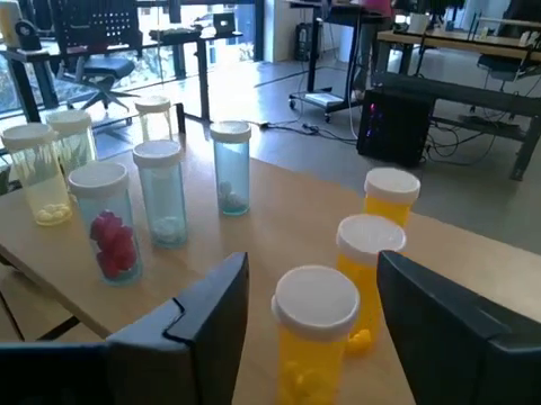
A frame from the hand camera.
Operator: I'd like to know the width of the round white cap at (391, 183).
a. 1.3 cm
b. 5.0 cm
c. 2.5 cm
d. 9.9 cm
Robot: c. 2.5 cm
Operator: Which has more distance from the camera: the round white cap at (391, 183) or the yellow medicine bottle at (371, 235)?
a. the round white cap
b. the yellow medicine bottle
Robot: a. the round white cap
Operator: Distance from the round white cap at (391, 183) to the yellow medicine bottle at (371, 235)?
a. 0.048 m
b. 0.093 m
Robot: a. 0.048 m
